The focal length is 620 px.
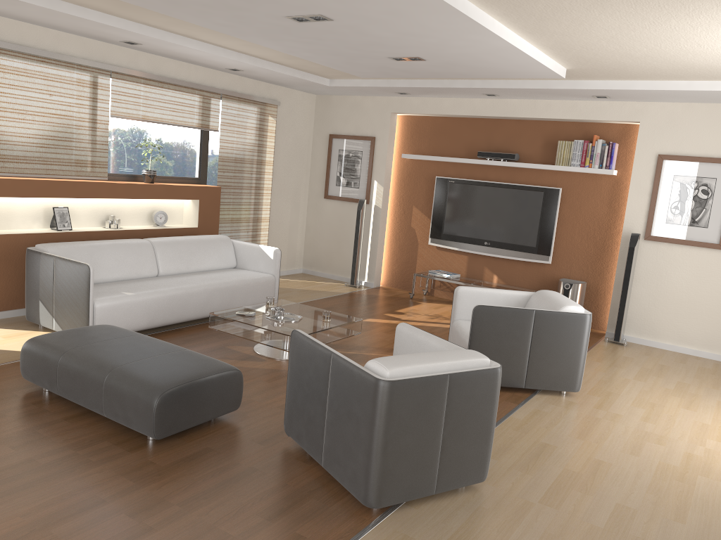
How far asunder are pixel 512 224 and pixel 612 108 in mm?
1683

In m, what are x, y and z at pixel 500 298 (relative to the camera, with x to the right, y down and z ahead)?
(1.18, 0.24, 5.29)

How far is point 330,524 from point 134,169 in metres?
5.06

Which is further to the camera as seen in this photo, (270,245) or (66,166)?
(270,245)

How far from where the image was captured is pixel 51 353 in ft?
12.2

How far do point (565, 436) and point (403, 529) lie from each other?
1642mm

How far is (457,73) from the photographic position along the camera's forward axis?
5771 millimetres

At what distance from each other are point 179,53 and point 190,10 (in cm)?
206

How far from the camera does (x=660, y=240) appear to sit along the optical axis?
644cm

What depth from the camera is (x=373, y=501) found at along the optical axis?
2815 millimetres

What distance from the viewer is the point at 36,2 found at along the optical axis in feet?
14.8

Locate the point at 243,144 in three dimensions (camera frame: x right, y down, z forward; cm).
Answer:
(-142, -153, 762)

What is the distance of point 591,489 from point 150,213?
529cm

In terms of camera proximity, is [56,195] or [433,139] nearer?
[56,195]

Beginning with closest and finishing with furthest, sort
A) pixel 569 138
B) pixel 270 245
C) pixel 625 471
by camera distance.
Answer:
pixel 625 471 → pixel 569 138 → pixel 270 245

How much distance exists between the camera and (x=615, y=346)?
6.42 metres

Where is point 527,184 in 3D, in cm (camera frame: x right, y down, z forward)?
(198, -102, 742)

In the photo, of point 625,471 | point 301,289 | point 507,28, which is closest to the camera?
point 625,471

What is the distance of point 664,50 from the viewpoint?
4.47 meters

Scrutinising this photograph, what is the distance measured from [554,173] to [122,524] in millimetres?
6052

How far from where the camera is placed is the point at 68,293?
486 cm

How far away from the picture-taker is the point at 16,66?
17.2 feet

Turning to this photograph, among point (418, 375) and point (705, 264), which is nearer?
point (418, 375)
